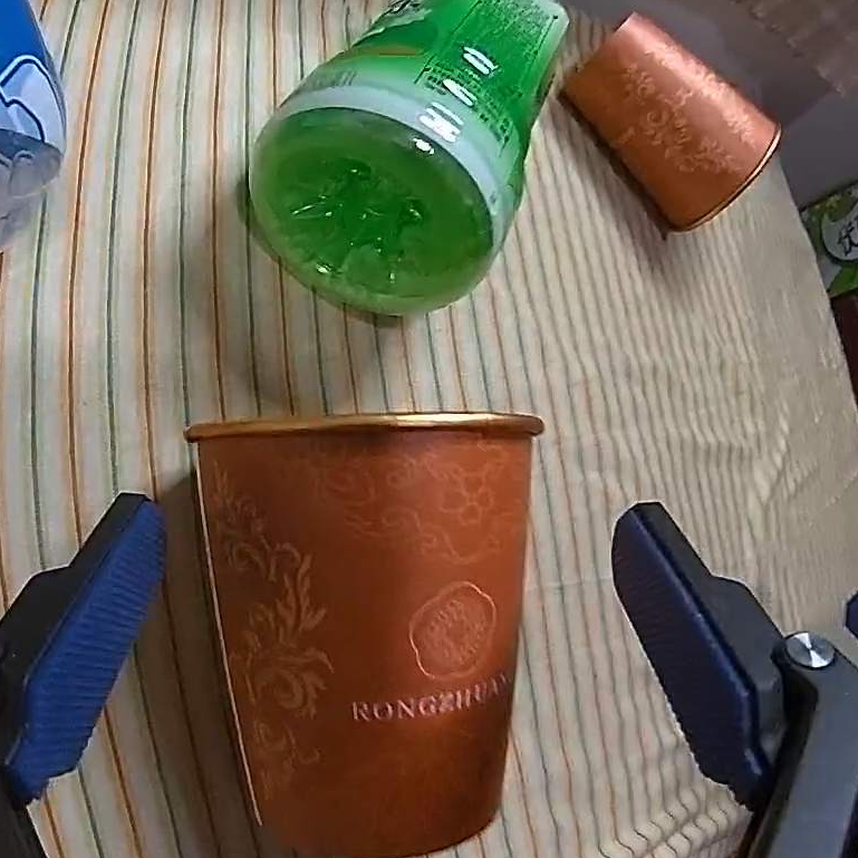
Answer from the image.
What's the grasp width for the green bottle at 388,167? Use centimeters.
~5.7cm
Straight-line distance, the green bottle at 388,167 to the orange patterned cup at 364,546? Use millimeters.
~84mm
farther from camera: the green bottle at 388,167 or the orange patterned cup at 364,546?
the green bottle
